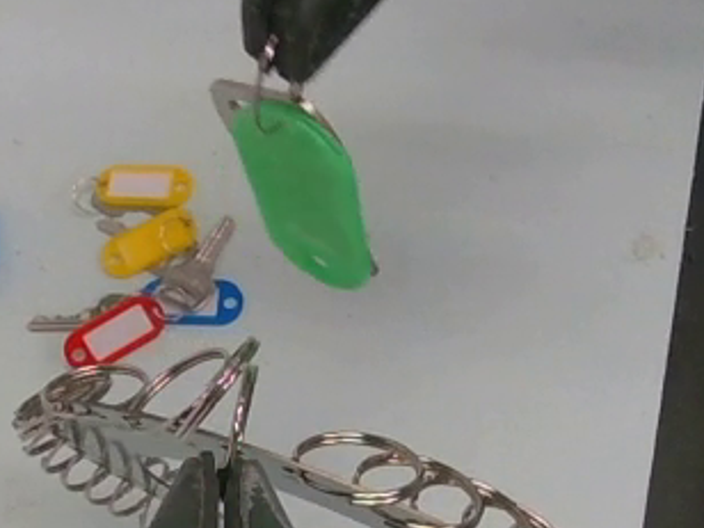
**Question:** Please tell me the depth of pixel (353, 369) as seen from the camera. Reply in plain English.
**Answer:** The estimated depth of pixel (353, 369) from the camera is 392 mm.

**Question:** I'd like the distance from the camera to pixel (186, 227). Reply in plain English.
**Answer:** Along the camera's viewing axis, pixel (186, 227) is 421 mm out.

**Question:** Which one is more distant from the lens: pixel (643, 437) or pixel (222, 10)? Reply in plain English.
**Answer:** Of pixel (643, 437) and pixel (222, 10), the one with the larger depth is pixel (222, 10).

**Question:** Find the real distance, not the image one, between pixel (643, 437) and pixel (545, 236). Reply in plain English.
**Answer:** Pixel (643, 437) and pixel (545, 236) sit about 99 mm from each other.

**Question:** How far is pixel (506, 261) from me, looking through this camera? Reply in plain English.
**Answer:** Pixel (506, 261) has a depth from the camera of 414 mm.

